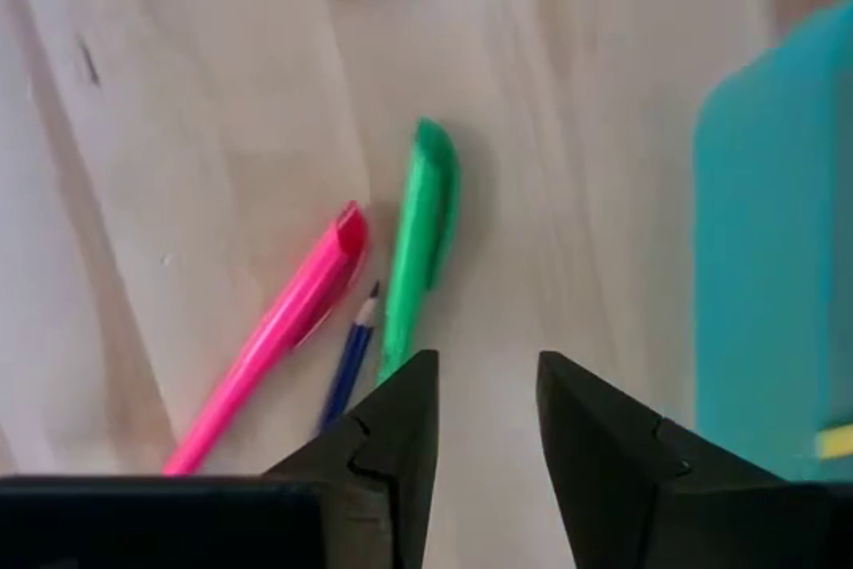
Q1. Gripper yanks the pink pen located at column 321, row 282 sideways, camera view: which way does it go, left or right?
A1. right

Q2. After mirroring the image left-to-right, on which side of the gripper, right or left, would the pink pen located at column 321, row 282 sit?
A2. right

